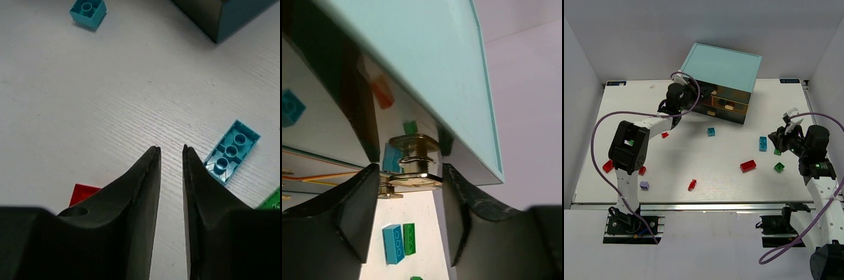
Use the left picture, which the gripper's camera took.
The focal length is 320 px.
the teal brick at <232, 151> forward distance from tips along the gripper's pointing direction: 105 mm
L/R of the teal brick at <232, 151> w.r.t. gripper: right
